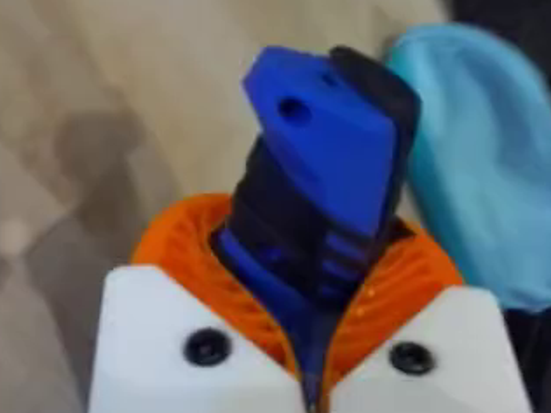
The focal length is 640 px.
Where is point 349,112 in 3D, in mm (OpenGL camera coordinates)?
(19, 24, -161)

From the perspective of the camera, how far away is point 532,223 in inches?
15.94

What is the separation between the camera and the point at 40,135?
231 millimetres

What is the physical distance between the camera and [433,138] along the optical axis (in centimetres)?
38.1

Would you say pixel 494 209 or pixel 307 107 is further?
pixel 494 209

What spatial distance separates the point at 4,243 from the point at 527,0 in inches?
114.66

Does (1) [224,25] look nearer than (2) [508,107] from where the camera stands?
Yes

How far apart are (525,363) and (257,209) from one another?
39.3cm

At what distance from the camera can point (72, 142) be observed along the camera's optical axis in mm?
240

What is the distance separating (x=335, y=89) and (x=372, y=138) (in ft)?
0.07

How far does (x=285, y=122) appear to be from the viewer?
6.39 inches

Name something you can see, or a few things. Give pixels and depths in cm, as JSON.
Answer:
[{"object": "blue screwdriver", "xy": [321, 166], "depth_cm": 16.5}]

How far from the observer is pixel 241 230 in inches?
6.83

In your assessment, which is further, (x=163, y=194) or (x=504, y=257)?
(x=504, y=257)

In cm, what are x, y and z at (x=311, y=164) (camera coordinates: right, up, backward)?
(0.9, 1.1, -16.5)

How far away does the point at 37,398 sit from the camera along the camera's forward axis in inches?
9.13

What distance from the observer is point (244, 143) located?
30.7 centimetres

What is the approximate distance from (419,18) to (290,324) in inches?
13.13
